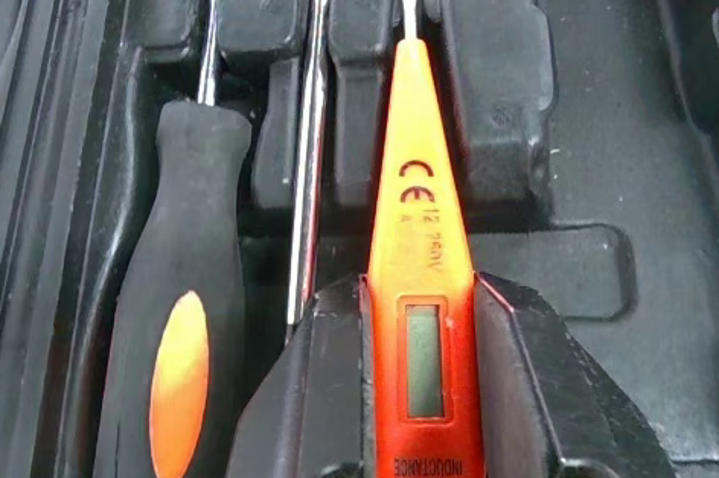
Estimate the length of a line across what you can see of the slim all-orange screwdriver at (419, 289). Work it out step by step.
True size ≈ 1.6 cm
Opposite edges: (369, 290), (473, 288)
Apparent size = sqrt((473 - 369)^2 + (290 - 288)^2) = 104 px
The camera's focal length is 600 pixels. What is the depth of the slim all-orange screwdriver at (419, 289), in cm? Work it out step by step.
Distance = focal length * true size / apparent size = 600 * 1.6 / 104 = 9.2 cm
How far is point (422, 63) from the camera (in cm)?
11.3
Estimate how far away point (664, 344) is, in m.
0.113
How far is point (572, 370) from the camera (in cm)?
6.9
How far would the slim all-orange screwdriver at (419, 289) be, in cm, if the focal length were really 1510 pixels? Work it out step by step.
Distance = focal length * true size / apparent size = 1510 * 1.6 / 104 = 23.2 cm
